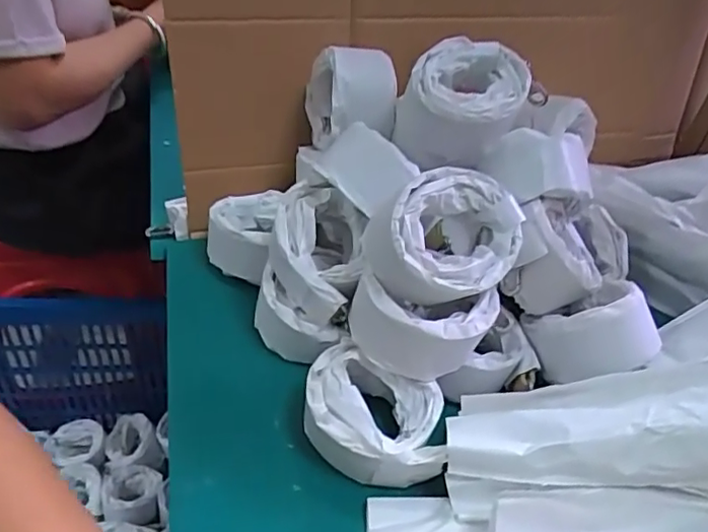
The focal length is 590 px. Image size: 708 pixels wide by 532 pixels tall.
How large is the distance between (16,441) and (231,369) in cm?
19.5

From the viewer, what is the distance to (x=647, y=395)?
380mm

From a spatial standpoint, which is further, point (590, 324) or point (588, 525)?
point (590, 324)

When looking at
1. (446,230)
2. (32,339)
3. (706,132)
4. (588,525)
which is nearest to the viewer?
(588,525)

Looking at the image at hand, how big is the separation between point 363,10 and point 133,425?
888 mm

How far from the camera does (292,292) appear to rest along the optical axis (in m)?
0.475

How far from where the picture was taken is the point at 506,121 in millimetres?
449

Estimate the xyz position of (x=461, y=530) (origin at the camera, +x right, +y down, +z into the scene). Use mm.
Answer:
(67, 166, 371)

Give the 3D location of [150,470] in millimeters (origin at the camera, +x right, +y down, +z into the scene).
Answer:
(-364, 366, 1056)

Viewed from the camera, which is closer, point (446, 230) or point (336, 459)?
point (336, 459)

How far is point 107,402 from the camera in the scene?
110.9cm

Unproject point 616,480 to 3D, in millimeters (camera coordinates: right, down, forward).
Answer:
(160, 131, 360)

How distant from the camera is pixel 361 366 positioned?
1.444 ft

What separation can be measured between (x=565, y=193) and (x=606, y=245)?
12.2 centimetres

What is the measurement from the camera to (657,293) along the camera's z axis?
0.588 metres

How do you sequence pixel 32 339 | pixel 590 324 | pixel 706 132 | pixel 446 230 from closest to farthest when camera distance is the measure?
1. pixel 590 324
2. pixel 446 230
3. pixel 706 132
4. pixel 32 339

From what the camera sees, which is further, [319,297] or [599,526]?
[319,297]

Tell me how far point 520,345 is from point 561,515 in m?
0.146

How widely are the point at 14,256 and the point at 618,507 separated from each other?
940 millimetres

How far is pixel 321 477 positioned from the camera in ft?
1.359

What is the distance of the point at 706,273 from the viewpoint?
54.7 cm

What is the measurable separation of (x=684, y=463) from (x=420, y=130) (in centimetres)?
29.1

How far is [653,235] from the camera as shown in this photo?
563 mm
